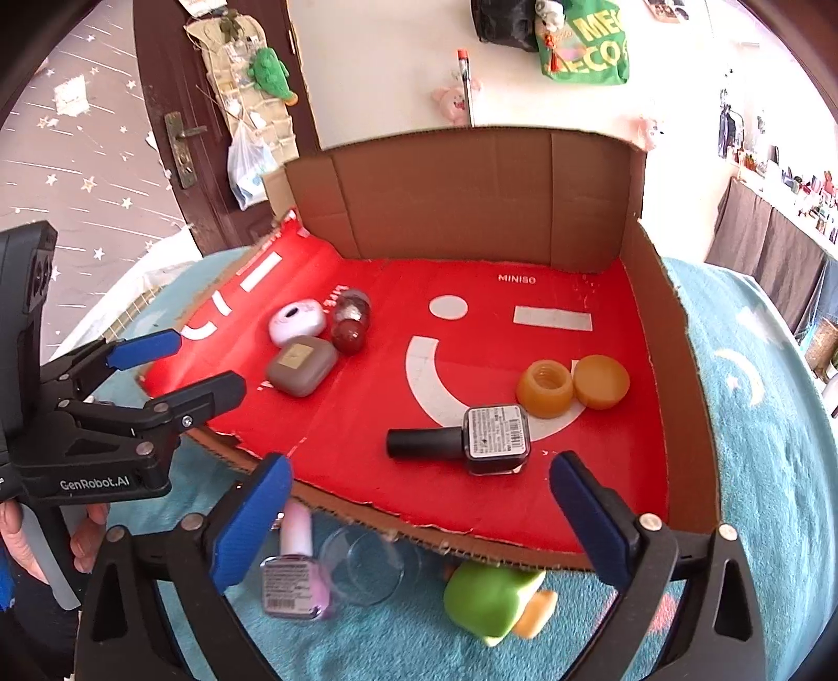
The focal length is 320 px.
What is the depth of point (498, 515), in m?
0.148
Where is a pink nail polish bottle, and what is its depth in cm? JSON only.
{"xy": [296, 566], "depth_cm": 12.8}
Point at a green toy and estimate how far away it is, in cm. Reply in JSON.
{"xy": [493, 597], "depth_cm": 9.7}
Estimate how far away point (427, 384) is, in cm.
21.5
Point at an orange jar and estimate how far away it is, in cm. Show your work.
Location: (545, 389)
Opposite edges: (535, 361), (554, 417)
Size in the image = √((554 - 535)² + (417 - 361)²) = 59 px
Real size ≈ 3.5 cm
Depth = focal length · real size / size in the image = 320 · 3.5 / 59 = 19.0 cm
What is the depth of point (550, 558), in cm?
9.8
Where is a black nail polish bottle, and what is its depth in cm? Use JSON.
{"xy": [472, 439], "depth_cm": 16.0}
